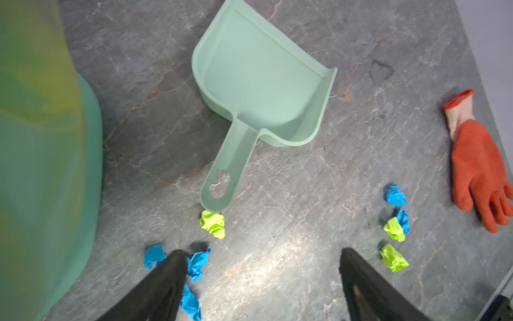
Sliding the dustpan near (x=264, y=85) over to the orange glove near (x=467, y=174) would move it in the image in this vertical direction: down.
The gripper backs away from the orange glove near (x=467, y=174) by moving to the left.
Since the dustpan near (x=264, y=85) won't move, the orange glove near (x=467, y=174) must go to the left in the image to meet it.
